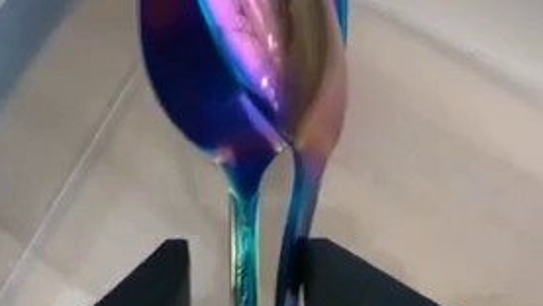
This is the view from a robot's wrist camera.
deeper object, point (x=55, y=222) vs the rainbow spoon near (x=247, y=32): point (x=55, y=222)
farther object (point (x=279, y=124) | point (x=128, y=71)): point (x=128, y=71)
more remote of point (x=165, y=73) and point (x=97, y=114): point (x=97, y=114)
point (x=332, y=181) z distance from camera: 157 millimeters
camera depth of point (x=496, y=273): 154 millimeters
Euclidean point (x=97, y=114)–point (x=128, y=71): 14 millimeters
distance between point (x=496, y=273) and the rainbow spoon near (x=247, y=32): 90 millimeters
